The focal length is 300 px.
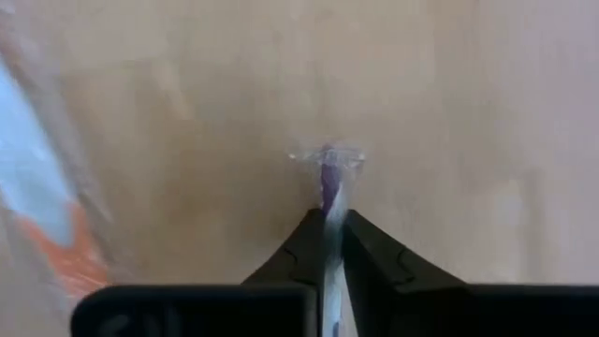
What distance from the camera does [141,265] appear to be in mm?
97

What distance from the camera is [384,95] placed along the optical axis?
0.115m

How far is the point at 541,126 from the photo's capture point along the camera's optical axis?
14.0 centimetres

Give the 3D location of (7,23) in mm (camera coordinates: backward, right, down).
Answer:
(-80, -78, -39)

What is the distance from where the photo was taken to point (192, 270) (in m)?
0.101

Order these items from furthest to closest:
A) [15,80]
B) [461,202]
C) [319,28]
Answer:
[461,202]
[319,28]
[15,80]

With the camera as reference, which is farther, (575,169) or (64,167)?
(575,169)

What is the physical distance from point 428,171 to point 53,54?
0.132 meters

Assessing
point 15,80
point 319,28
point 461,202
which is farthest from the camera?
point 461,202

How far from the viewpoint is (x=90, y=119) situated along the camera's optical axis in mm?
88

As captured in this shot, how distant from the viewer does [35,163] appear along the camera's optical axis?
0.085 m

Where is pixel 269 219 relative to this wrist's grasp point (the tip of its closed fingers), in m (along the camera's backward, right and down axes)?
(0.002, -0.022, -0.001)

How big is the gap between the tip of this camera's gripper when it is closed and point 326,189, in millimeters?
12

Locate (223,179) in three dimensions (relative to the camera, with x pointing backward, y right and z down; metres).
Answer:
(-0.101, -0.026, 0.003)

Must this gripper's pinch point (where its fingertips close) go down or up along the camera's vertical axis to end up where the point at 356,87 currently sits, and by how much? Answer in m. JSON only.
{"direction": "up", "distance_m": 0.049}

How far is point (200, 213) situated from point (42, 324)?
0.056 meters

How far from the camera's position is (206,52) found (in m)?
0.095

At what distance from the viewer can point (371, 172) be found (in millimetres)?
117

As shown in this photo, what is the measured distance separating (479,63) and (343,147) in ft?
0.231

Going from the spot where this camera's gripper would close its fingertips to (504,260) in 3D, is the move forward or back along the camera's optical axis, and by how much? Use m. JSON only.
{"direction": "forward", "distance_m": 0.034}

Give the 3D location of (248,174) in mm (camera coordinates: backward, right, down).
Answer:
(-103, -18, 1)

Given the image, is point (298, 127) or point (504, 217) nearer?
point (298, 127)

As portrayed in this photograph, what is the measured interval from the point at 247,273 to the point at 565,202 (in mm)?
159

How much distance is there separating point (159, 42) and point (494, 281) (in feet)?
0.562

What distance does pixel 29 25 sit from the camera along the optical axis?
8.1 centimetres

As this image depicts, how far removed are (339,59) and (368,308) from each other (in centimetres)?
8.1
